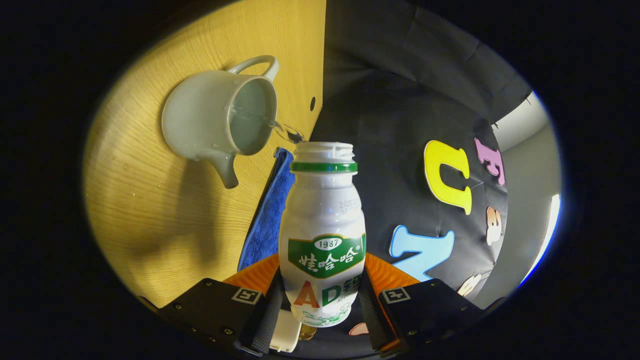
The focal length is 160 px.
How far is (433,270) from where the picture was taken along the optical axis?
0.378 meters

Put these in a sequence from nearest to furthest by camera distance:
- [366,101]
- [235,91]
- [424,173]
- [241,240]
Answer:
[235,91] → [241,240] → [424,173] → [366,101]

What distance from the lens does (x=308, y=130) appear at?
515 mm

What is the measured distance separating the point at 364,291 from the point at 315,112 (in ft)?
1.915

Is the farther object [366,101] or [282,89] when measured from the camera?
[366,101]

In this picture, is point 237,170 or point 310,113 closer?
point 237,170

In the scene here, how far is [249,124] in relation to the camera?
10.6 cm

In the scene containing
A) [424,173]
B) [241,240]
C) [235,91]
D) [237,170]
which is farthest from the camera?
[424,173]

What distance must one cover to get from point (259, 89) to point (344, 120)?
514 millimetres

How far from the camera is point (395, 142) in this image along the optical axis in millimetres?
512

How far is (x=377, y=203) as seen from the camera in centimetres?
45.4

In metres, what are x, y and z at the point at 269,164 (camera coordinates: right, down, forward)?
(-0.104, -0.044, 0.315)

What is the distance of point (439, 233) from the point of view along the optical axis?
413mm

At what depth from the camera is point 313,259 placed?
7.1 centimetres

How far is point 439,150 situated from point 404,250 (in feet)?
1.446

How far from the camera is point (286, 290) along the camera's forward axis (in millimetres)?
90

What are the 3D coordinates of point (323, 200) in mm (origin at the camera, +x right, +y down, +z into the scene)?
(2, 9, 77)

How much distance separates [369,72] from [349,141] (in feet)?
1.199

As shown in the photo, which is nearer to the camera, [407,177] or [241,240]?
[241,240]

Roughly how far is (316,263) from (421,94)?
77.7 centimetres

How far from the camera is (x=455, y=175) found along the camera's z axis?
46.3 centimetres

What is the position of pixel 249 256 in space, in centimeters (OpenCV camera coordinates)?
(-14.2, 16.6, 26.8)

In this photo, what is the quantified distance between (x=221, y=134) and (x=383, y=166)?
0.489 meters
